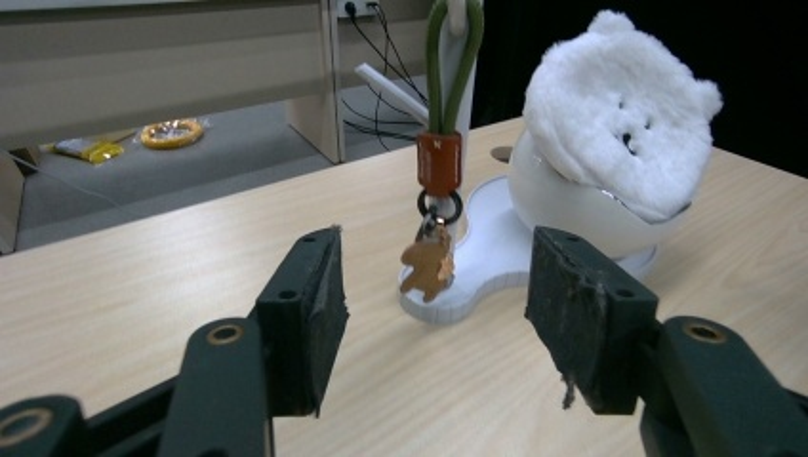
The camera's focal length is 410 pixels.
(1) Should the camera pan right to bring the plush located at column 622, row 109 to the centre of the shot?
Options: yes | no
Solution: yes
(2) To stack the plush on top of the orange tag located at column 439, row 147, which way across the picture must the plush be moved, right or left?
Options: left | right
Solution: left
